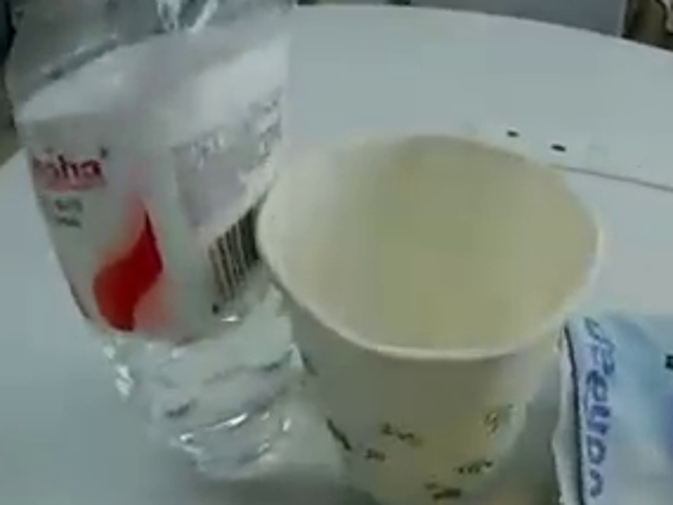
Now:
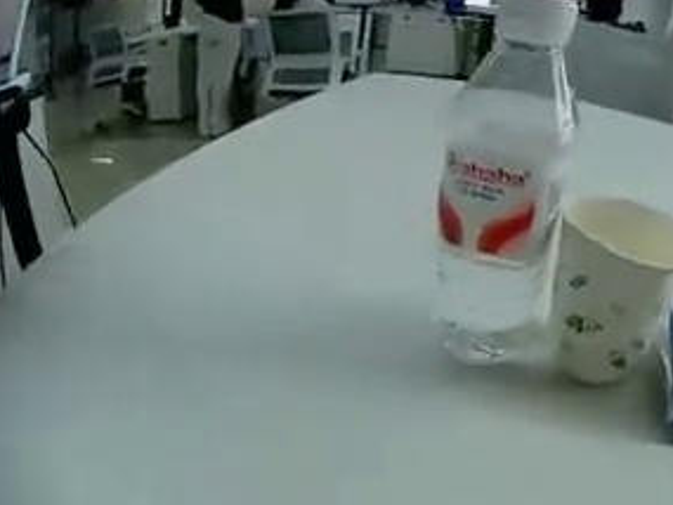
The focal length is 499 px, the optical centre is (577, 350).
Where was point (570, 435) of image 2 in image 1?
out of view
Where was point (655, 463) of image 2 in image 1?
out of view
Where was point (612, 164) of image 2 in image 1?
[526, 82]
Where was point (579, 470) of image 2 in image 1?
out of view
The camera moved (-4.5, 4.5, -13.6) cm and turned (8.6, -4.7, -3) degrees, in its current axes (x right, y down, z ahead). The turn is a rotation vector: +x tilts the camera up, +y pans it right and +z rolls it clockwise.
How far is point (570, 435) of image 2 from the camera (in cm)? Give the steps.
Match in image 1: out of view, so can't triangulate
Estimated depth ≈ 23.0 cm
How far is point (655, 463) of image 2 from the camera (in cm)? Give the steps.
Match in image 1: out of view, so can't triangulate
Estimated depth ≈ 22.7 cm
